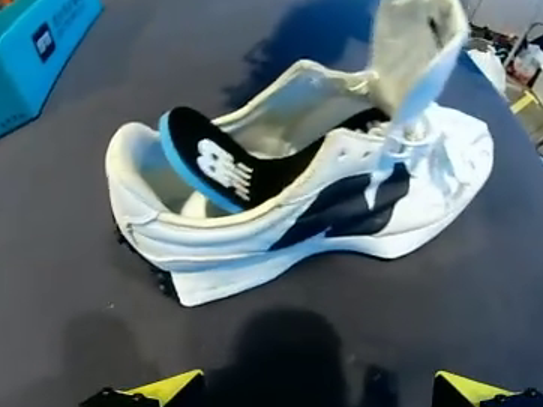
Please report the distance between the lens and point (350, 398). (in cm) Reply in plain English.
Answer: Its depth is about 17.4 centimeters.
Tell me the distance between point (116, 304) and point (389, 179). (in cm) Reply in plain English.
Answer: roughly 21.5 centimeters
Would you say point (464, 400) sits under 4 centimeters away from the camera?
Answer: No.
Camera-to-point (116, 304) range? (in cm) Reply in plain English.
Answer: Around 21.7 centimeters.
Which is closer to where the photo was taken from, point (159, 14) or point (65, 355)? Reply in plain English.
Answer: Closer: point (65, 355)
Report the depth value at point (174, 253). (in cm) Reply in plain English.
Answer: 16.6 centimeters or so.
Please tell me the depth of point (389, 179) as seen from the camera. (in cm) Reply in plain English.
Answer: Depth: 18.1 centimeters.
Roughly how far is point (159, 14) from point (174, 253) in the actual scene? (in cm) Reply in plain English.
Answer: About 50.7 centimeters, straight-line.
